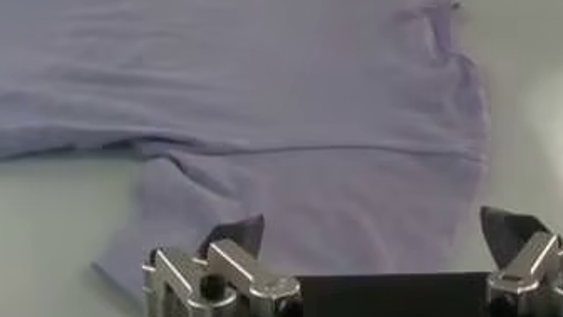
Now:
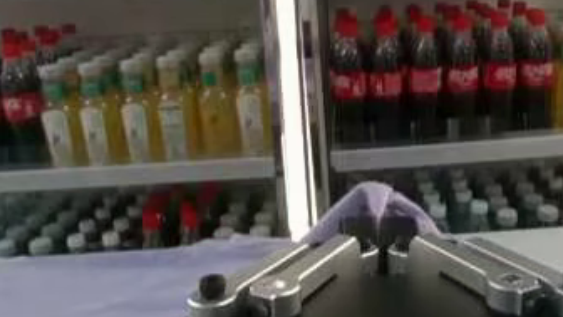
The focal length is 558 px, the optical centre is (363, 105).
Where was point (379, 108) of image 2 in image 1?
out of view
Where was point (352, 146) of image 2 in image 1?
out of view
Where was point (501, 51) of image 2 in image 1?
out of view
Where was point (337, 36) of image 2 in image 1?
out of view
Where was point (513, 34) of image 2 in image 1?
out of view
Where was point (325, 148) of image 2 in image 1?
out of view
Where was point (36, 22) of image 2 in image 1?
out of view
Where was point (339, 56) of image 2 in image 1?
out of view
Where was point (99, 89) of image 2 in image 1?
out of view
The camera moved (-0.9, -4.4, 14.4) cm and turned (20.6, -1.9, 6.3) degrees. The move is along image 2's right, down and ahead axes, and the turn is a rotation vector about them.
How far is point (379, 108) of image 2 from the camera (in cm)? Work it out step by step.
Match in image 1: out of view, so can't triangulate
Depth ≈ 103.2 cm
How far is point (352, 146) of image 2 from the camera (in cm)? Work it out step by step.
Match in image 1: out of view, so can't triangulate
Depth ≈ 102.7 cm
